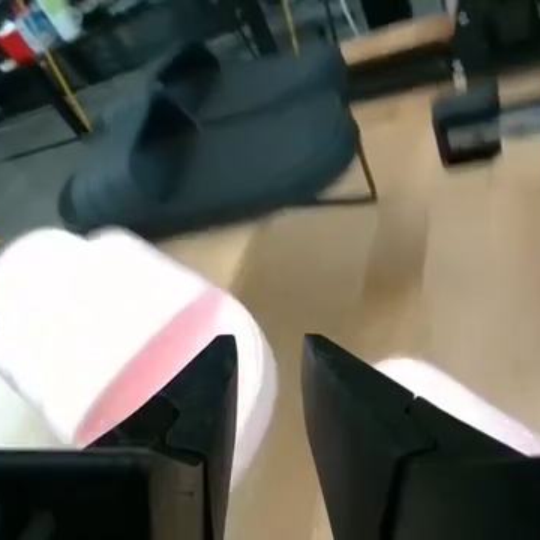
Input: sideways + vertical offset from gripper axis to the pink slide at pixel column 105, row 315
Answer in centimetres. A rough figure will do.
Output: 6cm to the left and 4cm down.
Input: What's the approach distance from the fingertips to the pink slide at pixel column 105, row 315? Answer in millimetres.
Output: 101mm.
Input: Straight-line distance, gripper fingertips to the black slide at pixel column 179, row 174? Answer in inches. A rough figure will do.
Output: 9in.
